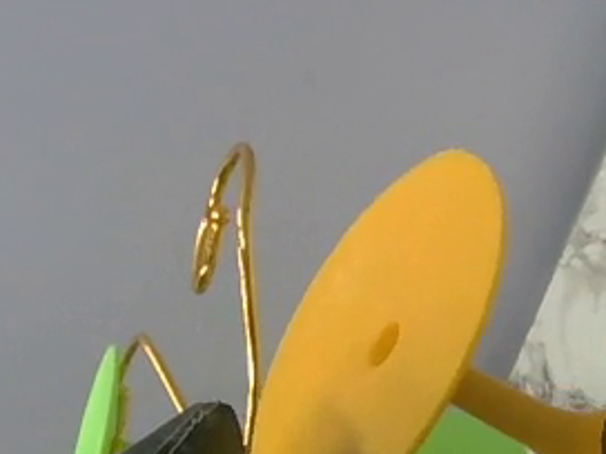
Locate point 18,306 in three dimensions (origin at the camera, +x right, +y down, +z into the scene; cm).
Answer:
(-20.5, 6.0, 68.0)

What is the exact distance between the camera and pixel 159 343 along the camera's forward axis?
70.7cm

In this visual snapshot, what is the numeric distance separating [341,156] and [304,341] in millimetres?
520

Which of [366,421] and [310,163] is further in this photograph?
[310,163]

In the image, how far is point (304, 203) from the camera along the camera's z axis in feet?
2.307

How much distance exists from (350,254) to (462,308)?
55 millimetres

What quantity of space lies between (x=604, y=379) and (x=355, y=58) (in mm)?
306

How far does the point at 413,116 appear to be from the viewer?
70.3 cm

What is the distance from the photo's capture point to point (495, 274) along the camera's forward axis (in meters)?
0.131

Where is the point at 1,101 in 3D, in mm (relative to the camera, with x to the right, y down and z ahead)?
(-202, -84, 647)

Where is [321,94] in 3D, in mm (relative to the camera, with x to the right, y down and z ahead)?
(16, -100, 686)

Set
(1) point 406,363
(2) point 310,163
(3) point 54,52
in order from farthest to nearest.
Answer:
(2) point 310,163
(3) point 54,52
(1) point 406,363

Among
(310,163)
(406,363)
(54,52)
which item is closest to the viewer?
(406,363)

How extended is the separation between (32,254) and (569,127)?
436mm

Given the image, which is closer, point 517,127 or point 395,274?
point 395,274

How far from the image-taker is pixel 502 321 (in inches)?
29.46

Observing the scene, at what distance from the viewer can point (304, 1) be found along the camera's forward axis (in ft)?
2.194

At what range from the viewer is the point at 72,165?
2.182 ft

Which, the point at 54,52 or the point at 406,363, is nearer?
the point at 406,363

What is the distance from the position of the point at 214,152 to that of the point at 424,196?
1.718ft

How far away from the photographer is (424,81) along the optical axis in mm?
699

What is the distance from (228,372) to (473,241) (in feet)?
1.967

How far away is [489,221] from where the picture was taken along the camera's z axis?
5.50 inches
